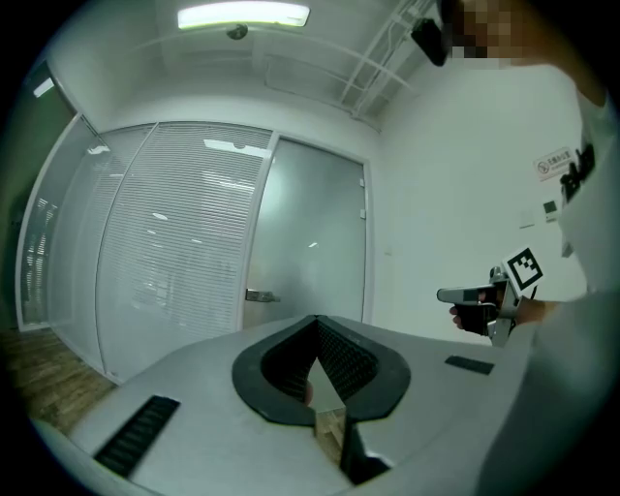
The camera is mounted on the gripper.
The depth of the door @ (310, 243) is 99.9 centimetres.
Behind the handle @ (260, 295), at a greater camera distance, sits the spot at (410, 171), by 18.1 centimetres.
The range from the camera to the spot at (346, 152) is 119.5 centimetres.
The depth of the spot at (248, 213) is 88.2 centimetres.
In this image, the depth of the spot at (284, 209) is roughly 98.4 centimetres.
The range from the camera to the spot at (214, 334) is 72.2 centimetres.
